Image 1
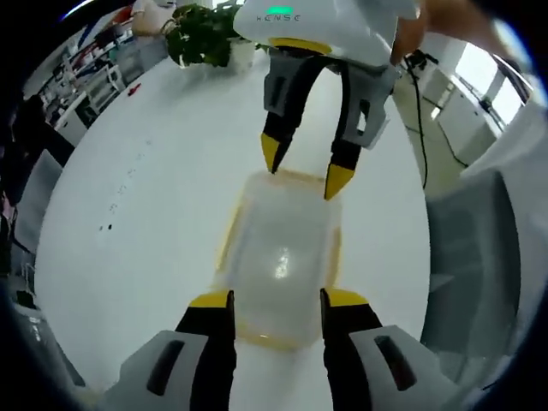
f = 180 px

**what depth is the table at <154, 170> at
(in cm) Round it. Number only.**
29

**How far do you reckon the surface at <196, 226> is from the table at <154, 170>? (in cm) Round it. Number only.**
16

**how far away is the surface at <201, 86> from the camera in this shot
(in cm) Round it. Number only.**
43

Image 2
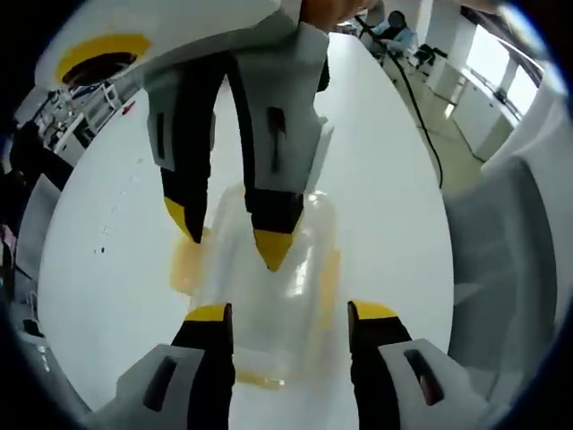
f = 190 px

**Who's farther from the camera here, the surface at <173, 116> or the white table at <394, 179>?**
white table at <394, 179>

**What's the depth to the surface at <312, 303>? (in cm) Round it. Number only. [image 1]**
21

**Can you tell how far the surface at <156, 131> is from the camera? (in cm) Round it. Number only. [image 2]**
8

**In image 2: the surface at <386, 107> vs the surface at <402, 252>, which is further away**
surface at <386, 107>

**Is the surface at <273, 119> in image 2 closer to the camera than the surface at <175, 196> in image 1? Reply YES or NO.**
YES

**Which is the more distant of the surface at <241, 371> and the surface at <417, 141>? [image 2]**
surface at <417, 141>

